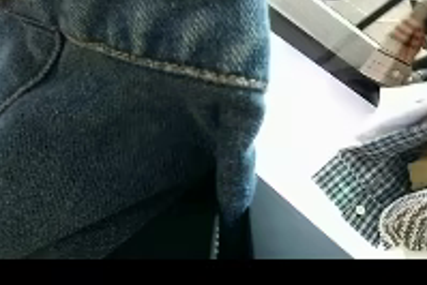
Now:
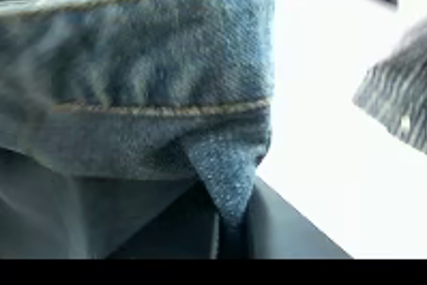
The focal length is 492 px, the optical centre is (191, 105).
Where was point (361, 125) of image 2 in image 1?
[320, 204]
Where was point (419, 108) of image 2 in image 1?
[374, 201]
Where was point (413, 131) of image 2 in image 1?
[364, 221]
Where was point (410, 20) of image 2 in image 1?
[383, 120]
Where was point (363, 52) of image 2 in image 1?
[338, 138]
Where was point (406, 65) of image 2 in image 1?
[371, 159]
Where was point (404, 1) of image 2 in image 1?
[382, 103]
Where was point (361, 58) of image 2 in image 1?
[334, 143]
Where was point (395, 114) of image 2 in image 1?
[351, 201]
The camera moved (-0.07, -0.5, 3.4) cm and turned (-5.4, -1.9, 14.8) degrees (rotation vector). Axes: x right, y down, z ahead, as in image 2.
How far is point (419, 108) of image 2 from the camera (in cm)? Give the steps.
Match in image 1: (374, 201)
Lens distortion: small
Without the rotation = (374, 201) rotated by (5.4, 1.9, -14.8) degrees = (404, 103)
Disparity in x = 404 - 419 = -15 px
Pixels from centre = 404 - 191 = 213 px
Depth = (focal length * move right - pixels from centre * move ahead) / disparity = (492 * (-0.07) - 213 * 3.4) / (-15) = (-34.44 - 724.2) / (-15) = -758.64 / (-15) = 50.6 cm
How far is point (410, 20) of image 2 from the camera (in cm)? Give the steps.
Match in image 1: (383, 120)
Lens distortion: small
Without the rotation = (383, 120) rotated by (5.4, 1.9, -14.8) degrees = (395, 21)
Disparity in x = 395 - 410 = -15 px
Pixels from centre = 395 - 191 = 204 px
Depth = (focal length * move right - pixels from centre * move ahead) / disparity = (492 * (-0.07) - 204 * 3.4) / (-15) = (-34.44 - 693.6) / (-15) = -728.04 / (-15) = 48.5 cm
